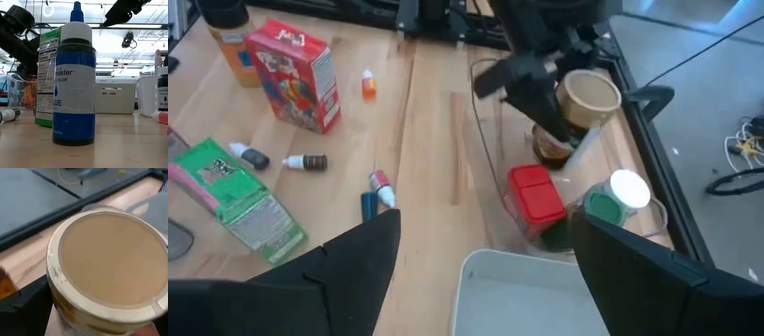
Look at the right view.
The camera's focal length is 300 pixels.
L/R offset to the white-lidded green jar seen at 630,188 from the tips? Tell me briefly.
Looks like 16.2 centimeters right.

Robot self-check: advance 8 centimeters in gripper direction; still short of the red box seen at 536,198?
yes

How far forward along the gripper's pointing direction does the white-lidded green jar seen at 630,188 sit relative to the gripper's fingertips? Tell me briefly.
19.1 centimeters or so.

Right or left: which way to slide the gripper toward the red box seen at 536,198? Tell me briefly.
Right, no doubt.

